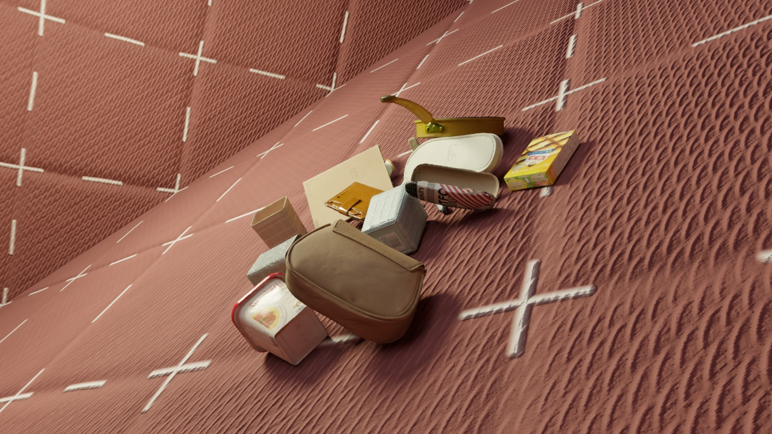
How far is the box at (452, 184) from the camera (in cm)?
98.7
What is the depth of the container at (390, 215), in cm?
101.9
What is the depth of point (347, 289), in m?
0.77
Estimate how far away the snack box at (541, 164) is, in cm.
99.1
